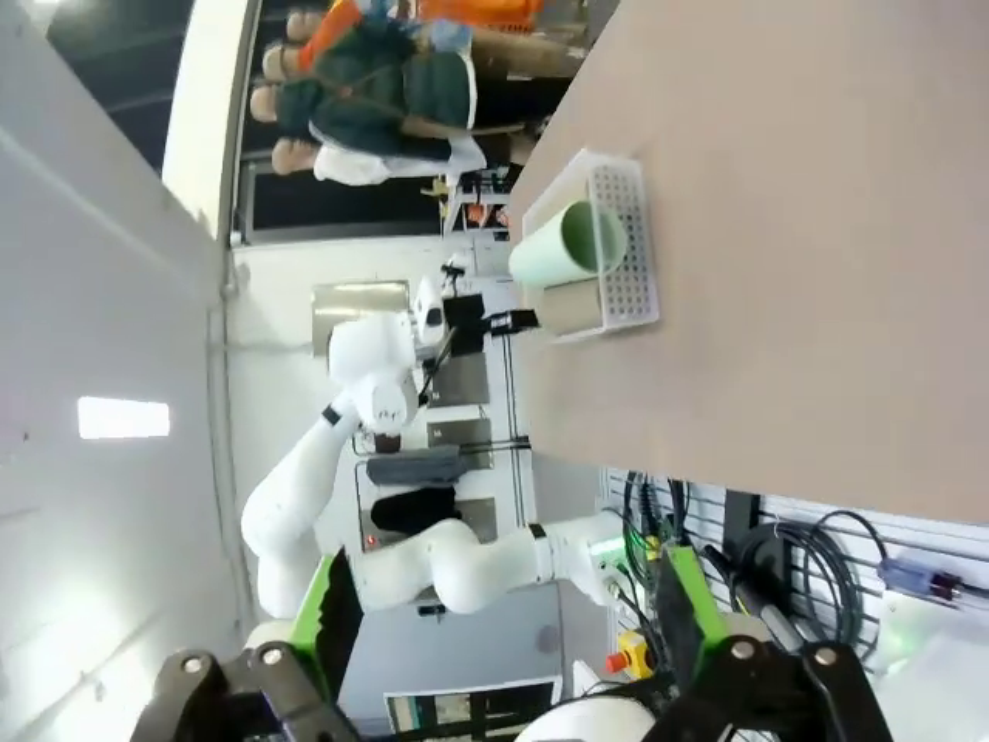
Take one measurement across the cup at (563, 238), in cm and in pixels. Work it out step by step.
Real size ≈ 7.7 cm
Edges: (555, 215), (578, 281)
Size in the image = √((578 - 555)² + (281 - 215)²) = 70 px
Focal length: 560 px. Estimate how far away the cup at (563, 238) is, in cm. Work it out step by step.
Distance = focal length × real size / size in the image = 560 × 7.7 / 70 = 61.6 cm
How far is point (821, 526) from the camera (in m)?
0.546
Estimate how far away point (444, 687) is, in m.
3.896
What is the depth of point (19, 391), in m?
1.571
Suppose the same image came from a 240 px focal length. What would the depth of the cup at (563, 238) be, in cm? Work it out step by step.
Distance = focal length × real size / size in the image = 240 × 7.7 / 70 = 26.4 cm
